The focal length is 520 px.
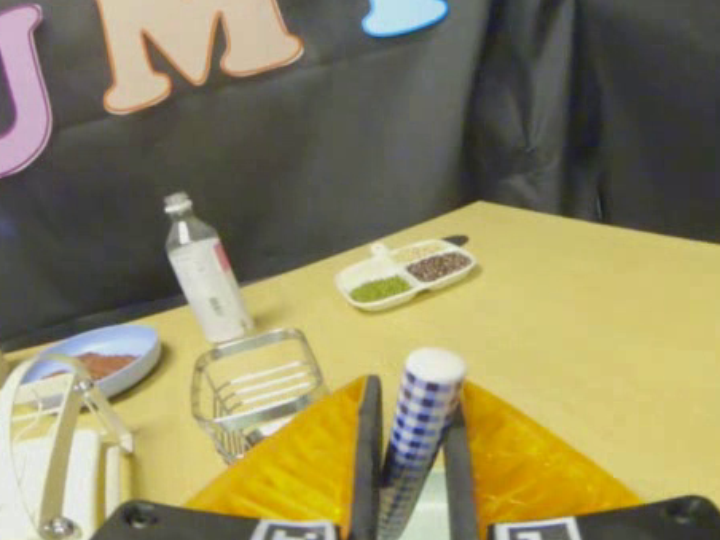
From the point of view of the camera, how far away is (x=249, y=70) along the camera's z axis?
0.89m

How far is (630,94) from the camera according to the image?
3.122 feet

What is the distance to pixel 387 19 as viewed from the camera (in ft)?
3.04

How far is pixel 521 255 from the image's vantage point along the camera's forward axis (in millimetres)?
646

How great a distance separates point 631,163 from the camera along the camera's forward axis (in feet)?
3.37

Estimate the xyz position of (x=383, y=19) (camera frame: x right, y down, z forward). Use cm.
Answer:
(3.6, -56.6, 92.6)

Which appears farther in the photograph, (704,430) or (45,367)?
(45,367)

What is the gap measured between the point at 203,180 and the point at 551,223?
2.004 feet

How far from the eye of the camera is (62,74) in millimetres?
768

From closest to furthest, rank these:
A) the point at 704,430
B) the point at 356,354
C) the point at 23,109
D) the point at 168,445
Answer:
the point at 704,430 → the point at 168,445 → the point at 356,354 → the point at 23,109

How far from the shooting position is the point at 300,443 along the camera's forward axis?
112 mm

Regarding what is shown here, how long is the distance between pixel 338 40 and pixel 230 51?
0.21 metres

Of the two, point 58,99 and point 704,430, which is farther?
point 58,99

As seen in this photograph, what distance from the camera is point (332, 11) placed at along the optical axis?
899mm

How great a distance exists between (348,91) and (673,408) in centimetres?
85.4

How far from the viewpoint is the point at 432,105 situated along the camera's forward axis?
968 millimetres

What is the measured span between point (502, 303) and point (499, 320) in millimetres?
40

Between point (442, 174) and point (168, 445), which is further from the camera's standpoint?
point (442, 174)

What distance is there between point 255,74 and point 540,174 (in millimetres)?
628

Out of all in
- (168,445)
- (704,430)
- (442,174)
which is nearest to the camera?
(704,430)

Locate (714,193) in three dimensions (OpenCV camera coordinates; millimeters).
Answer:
(707, -148, 863)

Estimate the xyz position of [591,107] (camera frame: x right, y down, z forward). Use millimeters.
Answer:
(528, -413, 1050)

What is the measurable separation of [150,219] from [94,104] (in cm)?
26.0
